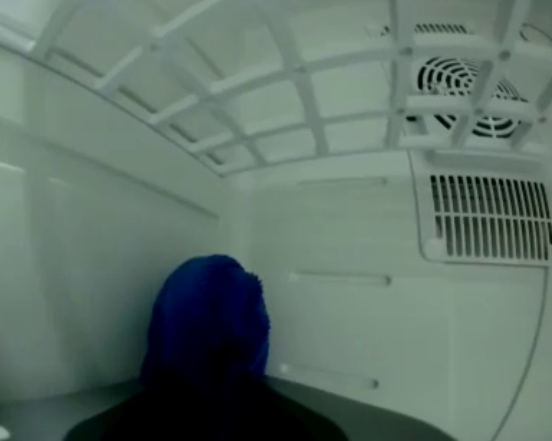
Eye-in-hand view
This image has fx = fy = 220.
Q1. is the camera less than 0.3 m away from the point at 305,273
Answer yes or no.
A1. yes

Q2. In this picture, how far from the camera is the point at 255,114?
A2. It's 0.175 m away.

Q3. Check whether the distance from the camera to the point at 212,144 exceeds 0.3 m. Answer yes or no.
A3. no

Q4. Which of the point at 270,266 and the point at 393,121 is the camera farther from?
A4. The point at 270,266 is farther.

Q5. Next: the point at 120,230 or the point at 194,234, which is closer to the camera?
A5. It's the point at 120,230.

Q6. what's the real distance the point at 255,114 to the point at 212,144
A6. That's roughly 0.077 m.

